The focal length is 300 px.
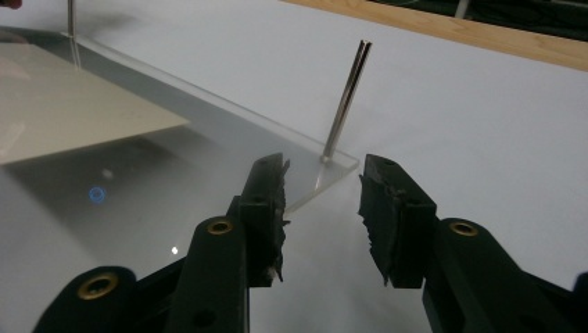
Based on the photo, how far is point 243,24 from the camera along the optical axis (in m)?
0.312

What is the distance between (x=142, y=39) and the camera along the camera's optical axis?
12.18 inches

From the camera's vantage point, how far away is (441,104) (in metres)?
0.211

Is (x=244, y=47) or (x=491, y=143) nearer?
(x=491, y=143)

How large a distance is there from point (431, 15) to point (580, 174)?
0.239 metres

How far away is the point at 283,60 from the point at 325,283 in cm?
19.3

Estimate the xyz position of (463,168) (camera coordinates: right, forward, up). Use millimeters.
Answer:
(101, 176, -1)

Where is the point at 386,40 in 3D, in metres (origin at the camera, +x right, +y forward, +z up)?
(0.084, 0.269, 0.113)

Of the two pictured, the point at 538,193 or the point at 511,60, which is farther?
the point at 511,60

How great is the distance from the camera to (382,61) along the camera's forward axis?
250 mm

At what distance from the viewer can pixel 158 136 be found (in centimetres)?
21.4

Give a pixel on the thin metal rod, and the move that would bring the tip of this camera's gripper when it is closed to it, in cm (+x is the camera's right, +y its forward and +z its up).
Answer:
(344,104), offset (1.7, 4.1, 4.0)

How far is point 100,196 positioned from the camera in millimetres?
183

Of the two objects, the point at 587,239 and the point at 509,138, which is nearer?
the point at 587,239

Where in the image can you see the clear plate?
(139,201)

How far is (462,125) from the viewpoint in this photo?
0.647 feet

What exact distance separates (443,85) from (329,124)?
9.4 centimetres

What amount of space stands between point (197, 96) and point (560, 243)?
24.5 centimetres

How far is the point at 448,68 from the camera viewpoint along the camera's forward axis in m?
0.236
